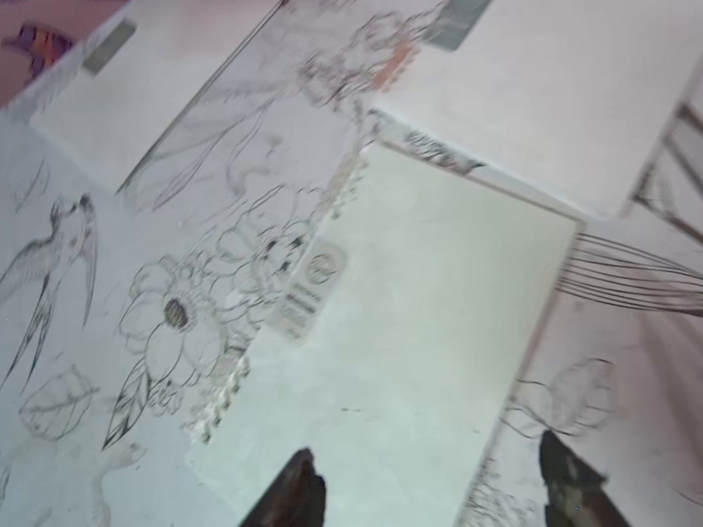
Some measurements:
lens-to-point [509, 148] distance (meters): 0.257
point [161, 406] depth estimate (meters): 0.300
point [43, 231] camera range (meters): 0.397
point [49, 414] camera range (meters): 0.331
Distance (point [222, 337], point [404, 104]) (meters): 0.193
